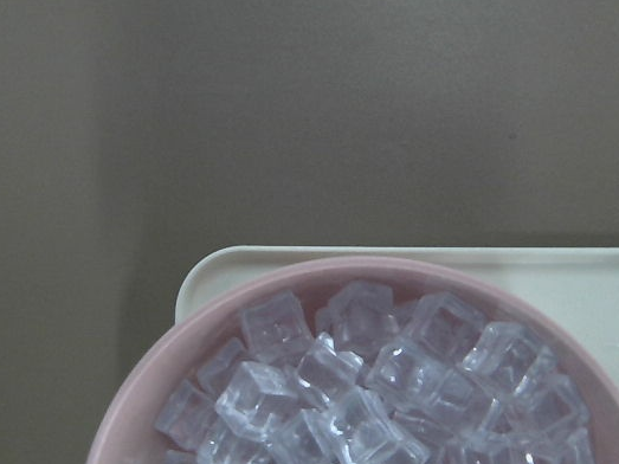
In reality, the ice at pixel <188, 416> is 0.8 inches wide.
